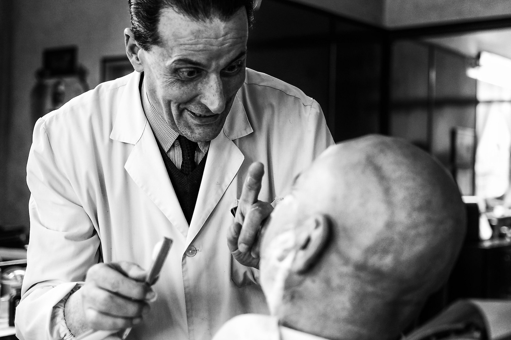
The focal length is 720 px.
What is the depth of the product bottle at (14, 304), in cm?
207.0
